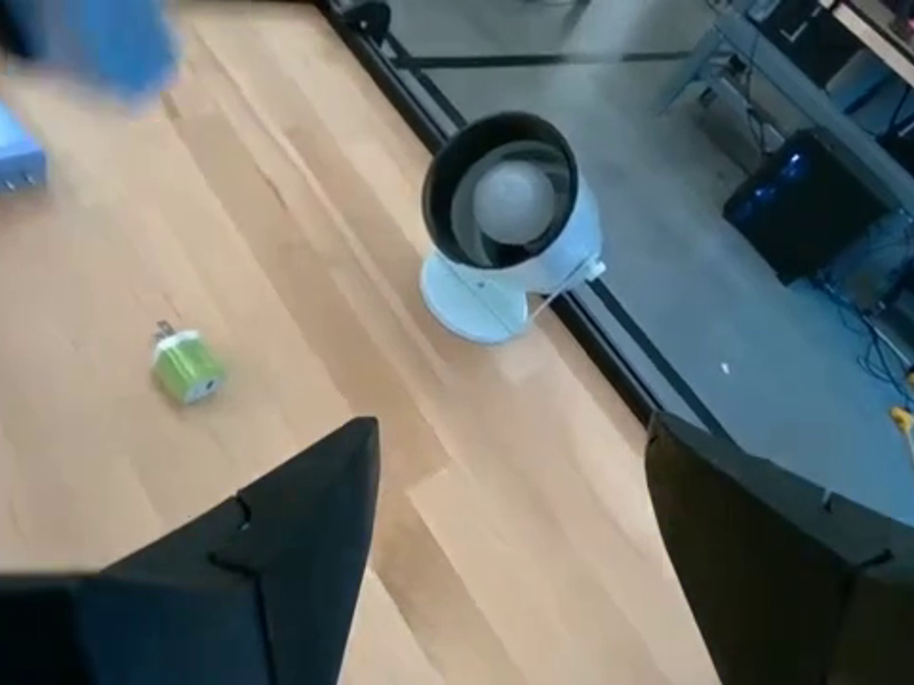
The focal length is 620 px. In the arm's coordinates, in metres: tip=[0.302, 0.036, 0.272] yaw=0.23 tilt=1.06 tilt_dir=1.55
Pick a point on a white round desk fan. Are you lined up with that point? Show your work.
White round desk fan: at (509, 200)
Where the gripper would land if it went straight down: (254, 681)
Offset right in the picture ~ 0.095 m
Offset up in the picture ~ 0.281 m
Picture right, in the arm's axes = (cos(yaw), sin(yaw)) = (cos(0.23), sin(0.23)) = (0.974, 0.228)
Picture up, in the arm's axes = (-sin(yaw), cos(yaw)) = (-0.228, 0.974)
Move = offset right * picture right + offset up * picture up = 0.095 * (0.974, 0.228) + 0.281 * (-0.228, 0.974) = (0.028, 0.295) m
Target = tip + move = (0.302, 0.036) + (0.028, 0.295) = (0.330, 0.331) m
Length of the move = sqrt(0.028**2 + 0.295**2) = 0.296 m
Lined up (within 0.02 m)? 0.296 >= 0.02, so no
